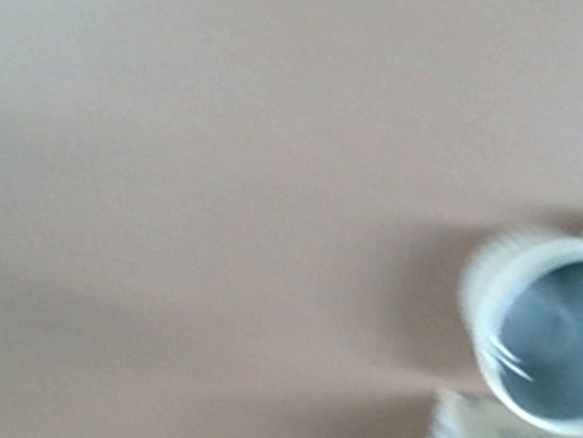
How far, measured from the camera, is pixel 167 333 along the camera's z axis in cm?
44.7

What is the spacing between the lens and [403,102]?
42.3 centimetres

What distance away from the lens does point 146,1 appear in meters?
0.431

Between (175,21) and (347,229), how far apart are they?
0.138m

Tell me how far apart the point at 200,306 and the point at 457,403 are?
0.149m

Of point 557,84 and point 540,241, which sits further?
point 557,84

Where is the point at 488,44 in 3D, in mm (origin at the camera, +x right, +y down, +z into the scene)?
(101, -88, 416)

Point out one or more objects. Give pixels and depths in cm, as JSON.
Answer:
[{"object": "cup", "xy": [575, 335], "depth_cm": 42.6}]

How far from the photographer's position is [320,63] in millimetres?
425

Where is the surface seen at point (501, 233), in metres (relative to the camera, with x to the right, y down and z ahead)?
(0.112, 0.008, 0.424)

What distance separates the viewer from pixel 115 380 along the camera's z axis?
0.452m

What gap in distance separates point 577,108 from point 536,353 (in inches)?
5.22

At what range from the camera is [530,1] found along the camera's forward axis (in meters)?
0.413

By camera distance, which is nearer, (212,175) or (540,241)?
(540,241)

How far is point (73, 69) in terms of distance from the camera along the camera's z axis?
0.438 meters

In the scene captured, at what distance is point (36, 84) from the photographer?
1.447ft

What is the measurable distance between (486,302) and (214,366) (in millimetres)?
163
